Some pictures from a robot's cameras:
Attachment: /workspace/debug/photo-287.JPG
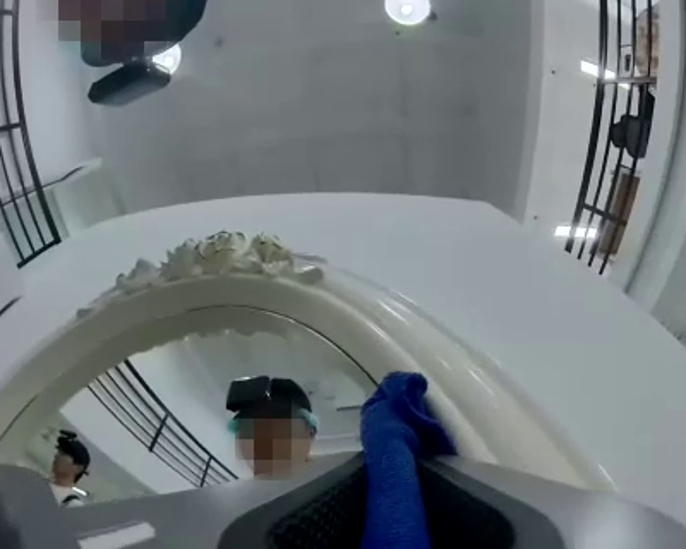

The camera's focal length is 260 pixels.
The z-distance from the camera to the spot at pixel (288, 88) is 2885 millimetres.
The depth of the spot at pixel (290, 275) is 223 millimetres.
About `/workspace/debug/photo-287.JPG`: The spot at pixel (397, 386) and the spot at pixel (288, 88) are 3658 millimetres apart.
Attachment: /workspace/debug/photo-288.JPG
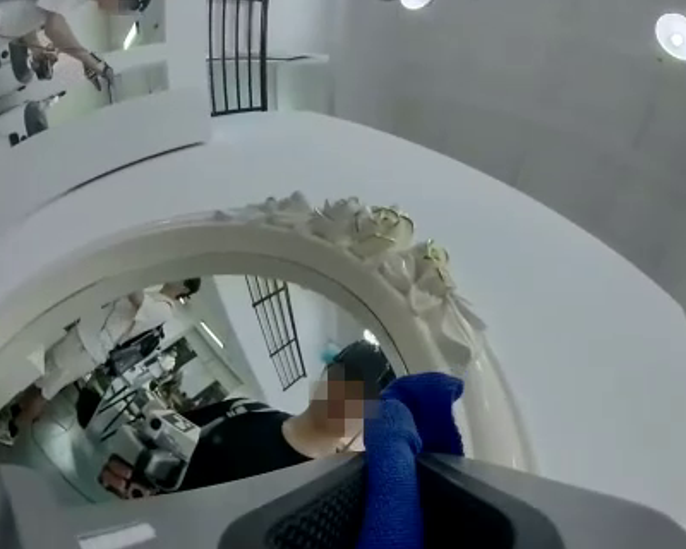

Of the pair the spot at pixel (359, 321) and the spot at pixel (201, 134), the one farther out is the spot at pixel (201, 134).
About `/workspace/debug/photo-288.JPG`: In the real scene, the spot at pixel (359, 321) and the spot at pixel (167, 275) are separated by 251 millimetres, point to point.
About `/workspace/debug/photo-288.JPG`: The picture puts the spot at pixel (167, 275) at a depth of 307 millimetres.
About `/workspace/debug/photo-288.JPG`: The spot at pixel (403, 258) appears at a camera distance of 203 millimetres.
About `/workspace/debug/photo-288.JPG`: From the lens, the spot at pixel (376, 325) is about 205 millimetres away.
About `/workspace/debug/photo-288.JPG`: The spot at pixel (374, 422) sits 94 millimetres from the camera.
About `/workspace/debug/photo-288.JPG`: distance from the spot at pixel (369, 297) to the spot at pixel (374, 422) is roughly 125 millimetres
